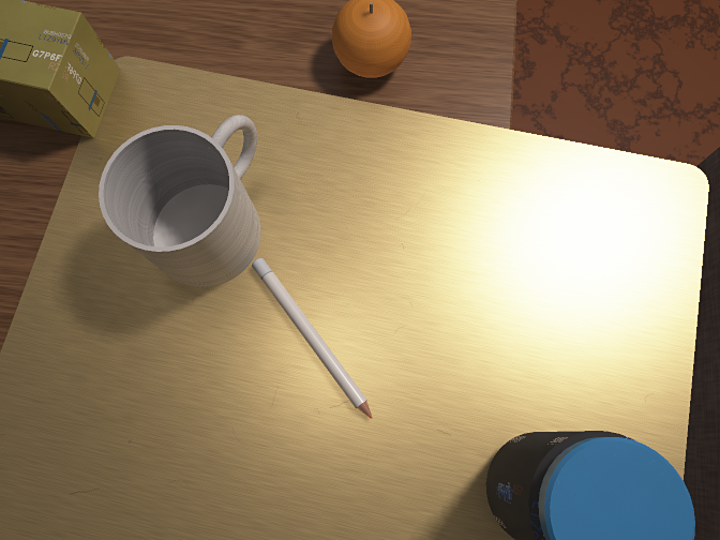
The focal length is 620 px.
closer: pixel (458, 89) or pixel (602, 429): pixel (602, 429)
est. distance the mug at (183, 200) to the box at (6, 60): 154 mm
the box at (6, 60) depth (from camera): 444 mm
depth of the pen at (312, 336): 451 mm
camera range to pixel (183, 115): 512 mm
